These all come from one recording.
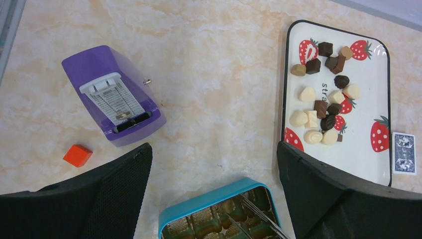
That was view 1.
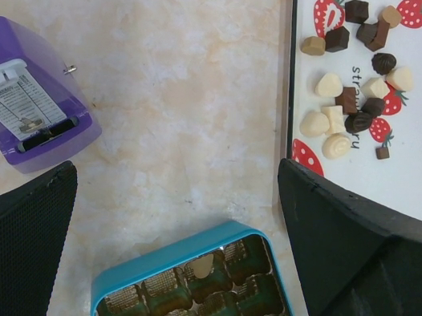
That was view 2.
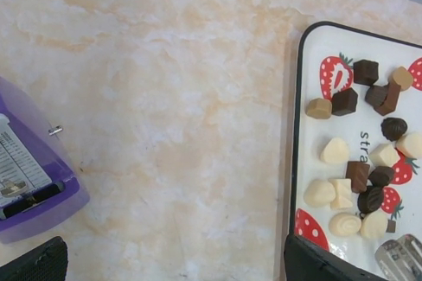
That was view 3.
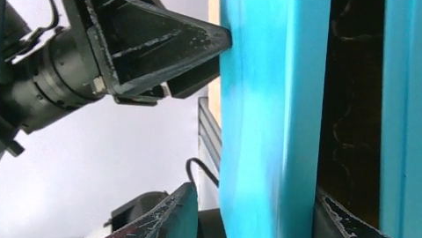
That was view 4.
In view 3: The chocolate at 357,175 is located 35.3 cm from the end effector's fingertips.
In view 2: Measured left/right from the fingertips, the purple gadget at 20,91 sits 9.5 cm to the left.
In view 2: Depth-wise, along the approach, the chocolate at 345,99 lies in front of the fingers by 22.0 cm.
